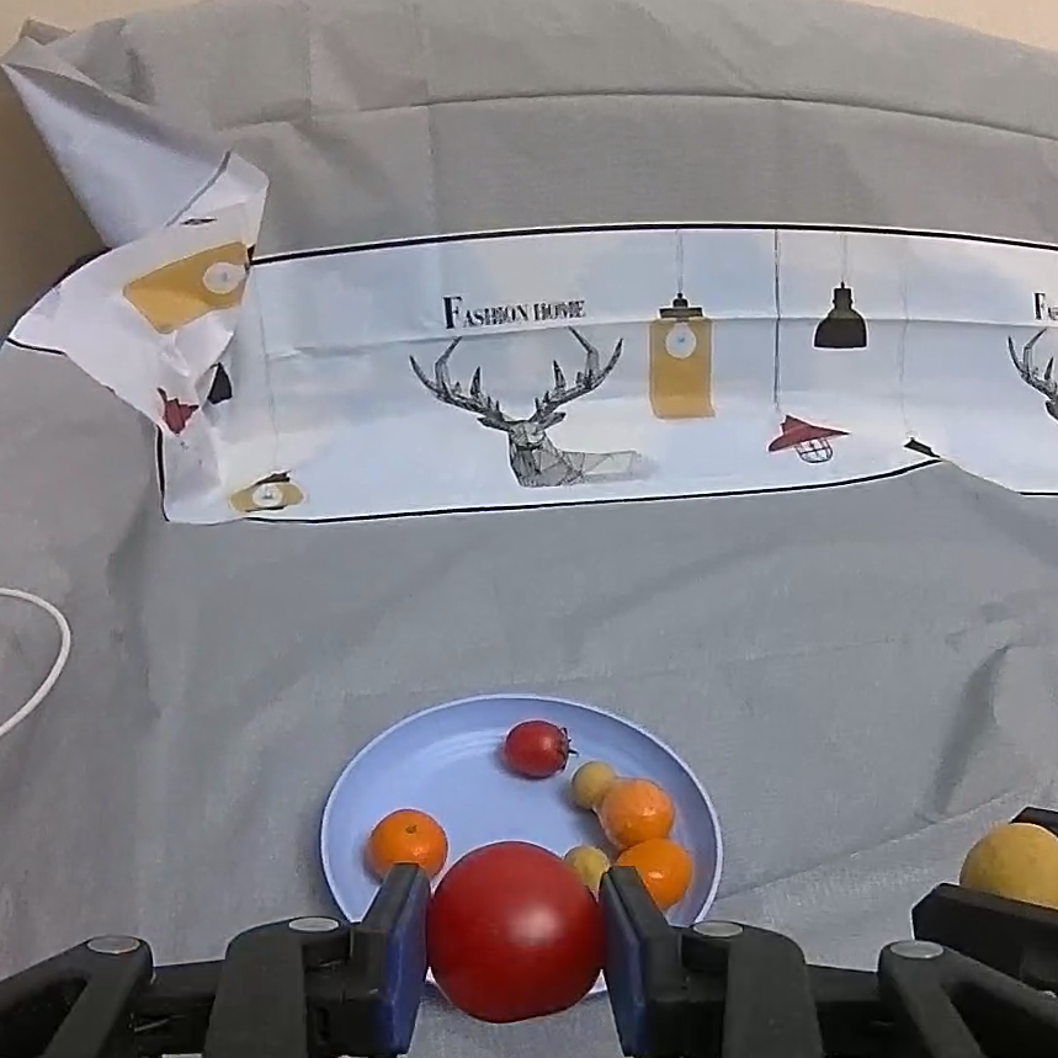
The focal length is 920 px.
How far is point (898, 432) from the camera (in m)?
0.82
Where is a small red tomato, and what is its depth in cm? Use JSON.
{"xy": [538, 747], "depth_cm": 48.4}
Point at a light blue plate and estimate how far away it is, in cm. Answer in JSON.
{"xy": [423, 759], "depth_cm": 49.1}
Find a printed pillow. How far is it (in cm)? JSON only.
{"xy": [792, 359], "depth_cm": 81.3}
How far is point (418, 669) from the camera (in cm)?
56.5
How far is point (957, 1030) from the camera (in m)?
0.07
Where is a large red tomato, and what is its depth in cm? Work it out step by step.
Location: (515, 931)
Edges: (504, 841), (524, 1020)
Size in pixels = sqrt((524 - 504)^2 + (1020 - 841)^2) = 180 px
True size ≈ 2.8 cm
Depth = focal length * true size / size in pixels = 920 * 2.8 / 180 = 14.3 cm
